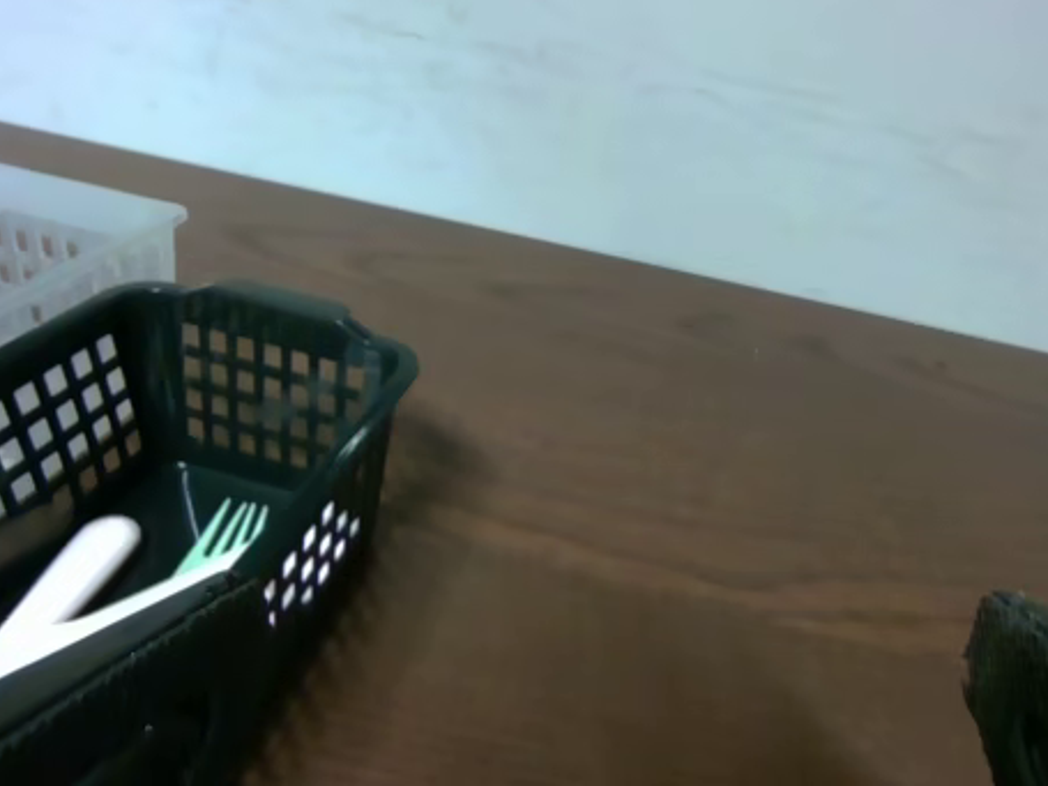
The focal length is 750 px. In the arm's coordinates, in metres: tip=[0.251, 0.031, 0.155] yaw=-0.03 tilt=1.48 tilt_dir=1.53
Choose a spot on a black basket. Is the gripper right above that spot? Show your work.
Black basket: at (183, 397)
Spot straight below the gripper: below the picture
Offset right in the picture ≈ -0.170 m
Offset up in the picture ≈ 0.200 m
Picture right, in the arm's axes = (cos(yaw), sin(yaw)) = (cos(-0.03), sin(-0.03)) = (1.000, -0.030)
Picture up, in the arm's axes = (-sin(yaw), cos(yaw)) = (0.030, 1.000)
Move = offset right × picture right + offset up × picture up = -0.170 × (1.000, -0.030) + 0.200 × (0.030, 1.000) = (-0.164, 0.205) m
Target = tip + move = (0.251, 0.031) + (-0.164, 0.205) = (0.087, 0.236) m
Length of the move = √((-0.164)² + 0.205²) = 0.263 m
Lined up (within 0.02 m)? 0.263 ≥ 0.02, so no
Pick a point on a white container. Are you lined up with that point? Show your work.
White container: at (12, 240)
Spot straight below the gripper: below the picture
Offset right in the picture ≈ -0.280 m
Offset up in the picture ≈ 0.271 m
Picture right, in the arm's axes = (cos(yaw), sin(yaw)) = (cos(-0.03), sin(-0.03)) = (1.000, -0.030)
Picture up, in the arm's axes = (-sin(yaw), cos(yaw)) = (0.030, 1.000)
Move = offset right × picture right + offset up × picture up = -0.280 × (1.000, -0.030) + 0.271 × (0.030, 1.000) = (-0.272, 0.279) m
Target = tip + move = (0.251, 0.031) + (-0.272, 0.279) = (-0.021, 0.310) m
Length of the move = √((-0.272)² + 0.279²) = 0.390 m
Lined up (within 0.02 m)? 0.390 ≥ 0.02, so no
